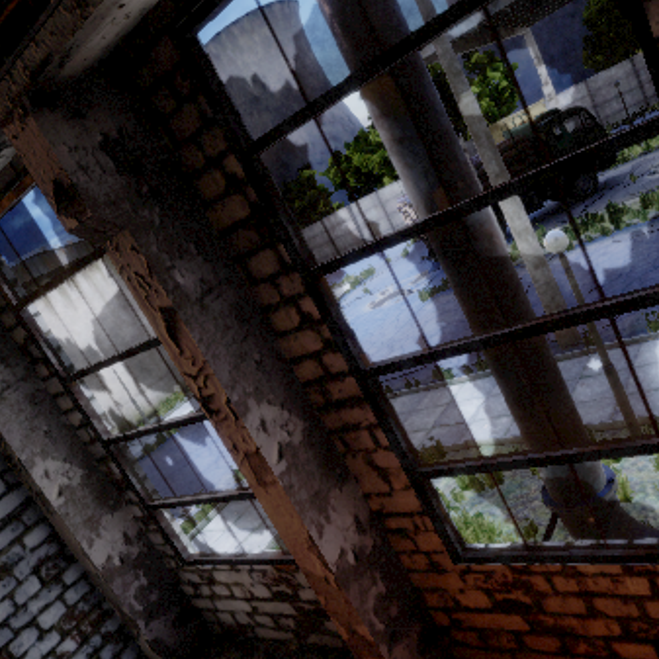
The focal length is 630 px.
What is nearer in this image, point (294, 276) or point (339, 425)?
point (294, 276)

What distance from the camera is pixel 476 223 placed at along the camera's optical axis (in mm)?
5389

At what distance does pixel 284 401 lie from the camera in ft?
18.2

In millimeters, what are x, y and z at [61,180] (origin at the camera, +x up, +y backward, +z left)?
(1064, -4654, 1944)

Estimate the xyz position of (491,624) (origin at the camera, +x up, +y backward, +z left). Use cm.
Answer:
(-288, -588, -158)

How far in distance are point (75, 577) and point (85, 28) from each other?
7109 mm

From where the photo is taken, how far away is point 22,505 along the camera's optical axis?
8.15m

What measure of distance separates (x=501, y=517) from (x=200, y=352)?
6.09 m

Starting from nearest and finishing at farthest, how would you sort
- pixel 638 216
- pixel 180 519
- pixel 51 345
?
pixel 51 345
pixel 180 519
pixel 638 216

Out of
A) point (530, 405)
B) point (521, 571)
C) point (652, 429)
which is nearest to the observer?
point (521, 571)

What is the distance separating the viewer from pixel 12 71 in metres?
4.44

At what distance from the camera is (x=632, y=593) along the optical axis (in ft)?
15.9

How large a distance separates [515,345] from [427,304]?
18.2 m

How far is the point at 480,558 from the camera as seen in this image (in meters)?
5.61

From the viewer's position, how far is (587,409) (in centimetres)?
1075

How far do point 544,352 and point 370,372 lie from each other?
5.47 feet

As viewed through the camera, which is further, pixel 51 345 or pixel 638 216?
pixel 638 216

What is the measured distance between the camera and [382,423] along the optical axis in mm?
5500

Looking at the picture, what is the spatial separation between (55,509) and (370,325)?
58.9 ft

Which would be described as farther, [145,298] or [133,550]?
[133,550]

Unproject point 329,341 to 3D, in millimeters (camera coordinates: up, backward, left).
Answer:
(-118, -5358, -6)

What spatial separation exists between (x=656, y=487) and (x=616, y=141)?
5811 mm

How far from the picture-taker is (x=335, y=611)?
5.73 metres
